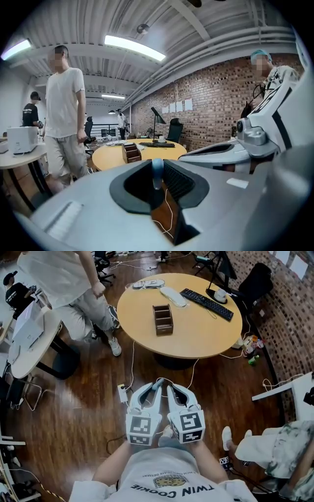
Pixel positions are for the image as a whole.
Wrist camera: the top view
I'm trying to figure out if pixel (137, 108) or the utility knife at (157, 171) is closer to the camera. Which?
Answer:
utility knife at (157, 171)
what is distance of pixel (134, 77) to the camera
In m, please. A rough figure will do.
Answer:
2.90
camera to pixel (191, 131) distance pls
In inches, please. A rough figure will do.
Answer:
73
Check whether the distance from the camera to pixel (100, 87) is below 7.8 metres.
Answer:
yes
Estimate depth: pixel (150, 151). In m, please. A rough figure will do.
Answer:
0.74
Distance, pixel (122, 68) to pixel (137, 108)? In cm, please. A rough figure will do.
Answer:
266
